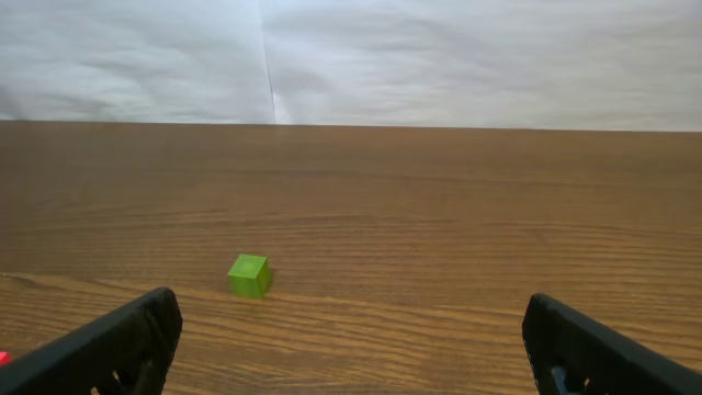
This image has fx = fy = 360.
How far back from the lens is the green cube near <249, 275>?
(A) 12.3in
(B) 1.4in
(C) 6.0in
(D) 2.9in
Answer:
A
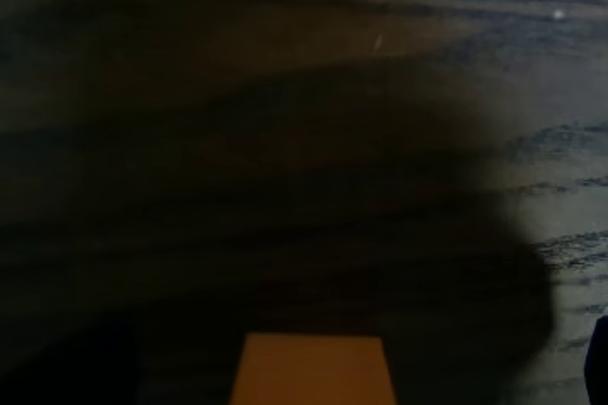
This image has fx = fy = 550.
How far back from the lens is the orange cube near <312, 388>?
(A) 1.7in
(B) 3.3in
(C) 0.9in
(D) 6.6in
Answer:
B
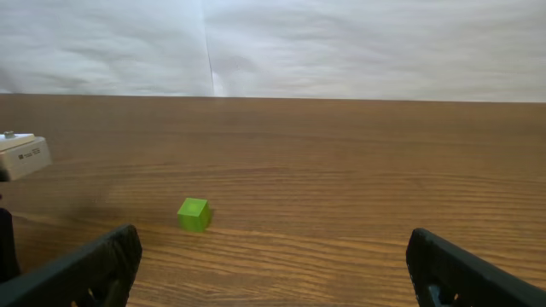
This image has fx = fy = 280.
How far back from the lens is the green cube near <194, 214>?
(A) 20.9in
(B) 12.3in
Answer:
B
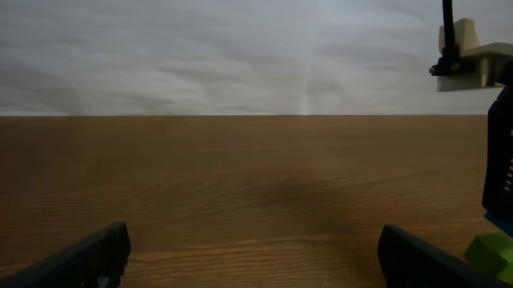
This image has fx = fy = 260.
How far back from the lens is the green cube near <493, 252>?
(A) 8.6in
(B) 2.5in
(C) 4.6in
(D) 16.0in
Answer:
A
